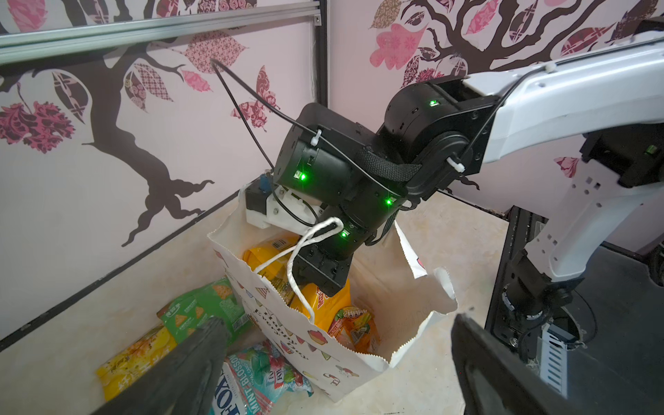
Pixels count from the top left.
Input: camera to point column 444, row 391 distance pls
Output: around 38.8 cm
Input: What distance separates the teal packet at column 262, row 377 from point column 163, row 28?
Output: around 61.8 cm
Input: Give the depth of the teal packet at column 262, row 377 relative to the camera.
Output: around 35.1 cm
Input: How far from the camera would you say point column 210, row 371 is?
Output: around 8.9 cm
